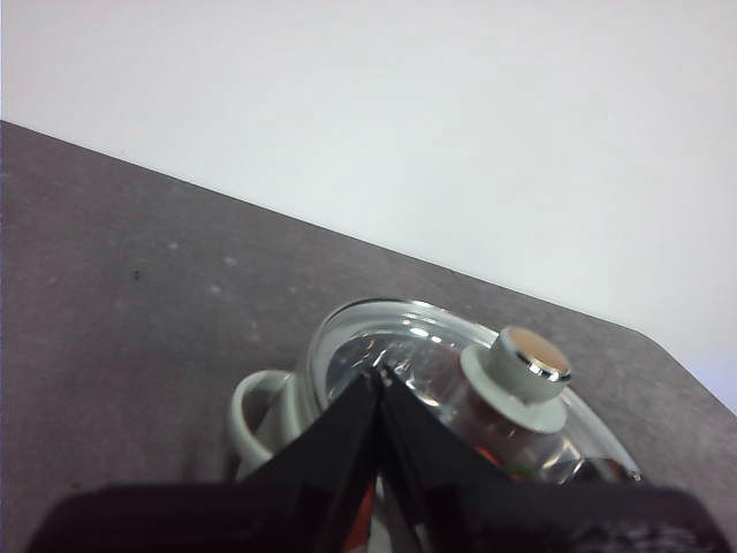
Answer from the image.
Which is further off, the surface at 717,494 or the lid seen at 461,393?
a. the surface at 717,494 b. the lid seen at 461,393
a. the surface at 717,494
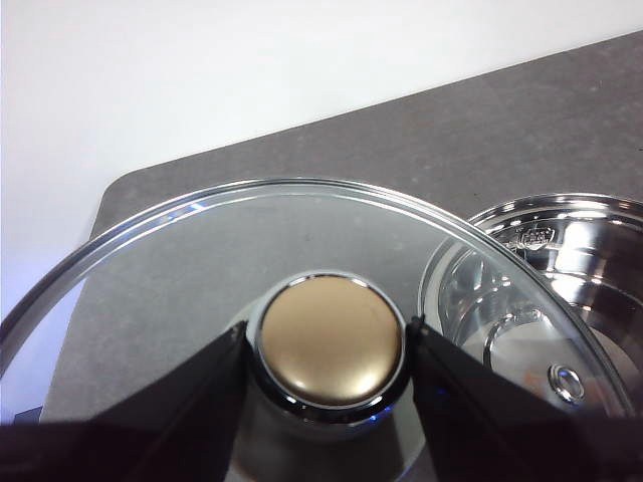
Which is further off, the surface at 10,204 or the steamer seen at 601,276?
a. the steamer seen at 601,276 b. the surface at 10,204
b. the surface at 10,204
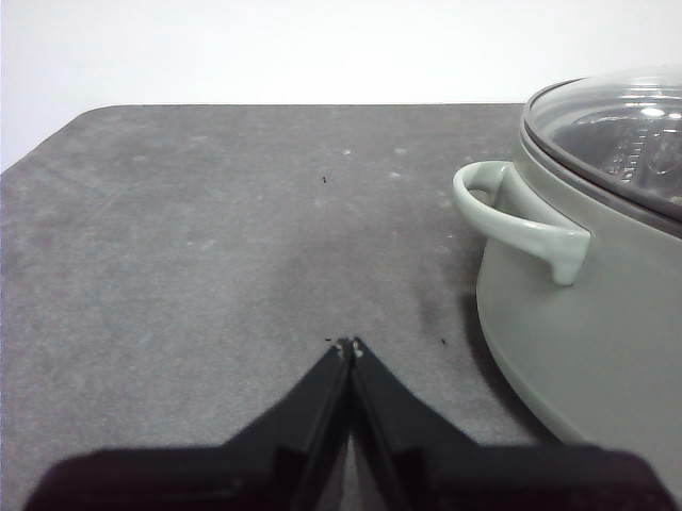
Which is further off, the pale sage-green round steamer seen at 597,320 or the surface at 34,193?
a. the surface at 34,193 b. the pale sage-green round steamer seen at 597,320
a. the surface at 34,193
